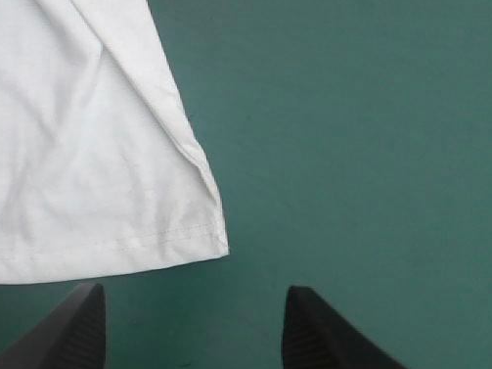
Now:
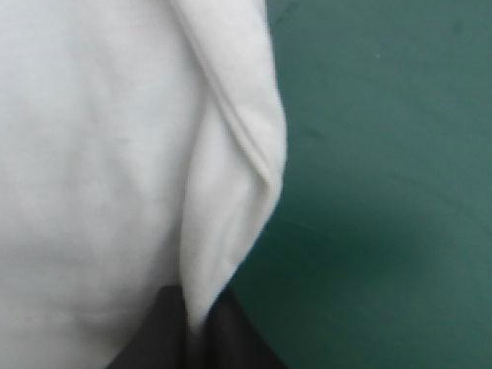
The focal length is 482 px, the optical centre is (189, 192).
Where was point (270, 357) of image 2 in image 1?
on the gripper
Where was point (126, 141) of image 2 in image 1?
[128, 171]
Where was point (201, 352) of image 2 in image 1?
on the gripper
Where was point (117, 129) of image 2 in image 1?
[125, 167]
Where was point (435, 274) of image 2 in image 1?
[237, 204]
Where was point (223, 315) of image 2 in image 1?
on the gripper
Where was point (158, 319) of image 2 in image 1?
on the gripper
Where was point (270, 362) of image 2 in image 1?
on the gripper
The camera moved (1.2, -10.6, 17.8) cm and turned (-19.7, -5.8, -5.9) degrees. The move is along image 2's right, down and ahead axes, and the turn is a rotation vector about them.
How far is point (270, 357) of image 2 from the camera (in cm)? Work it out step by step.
In image 1: it moves with the camera, so can't triangulate
Depth ≈ 8.6 cm
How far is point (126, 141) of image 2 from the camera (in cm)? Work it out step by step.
In image 1: (128, 171)
Lens distortion: small
Without the rotation = (128, 171) rotated by (19.7, 5.8, 5.9) degrees = (186, -8)
Disparity in y = -8 − 141 = -149 px
Pixels from centre = -8 − 192 = -200 px
Depth = (focal length × move down − pixels from centre × move ahead) / disparity = (482 × (-10.6) − (-200) × 17.8) / (-149) = (-5109.2 − (-3560)) / (-149) = -1549.2 / (-149) = 10.4 cm
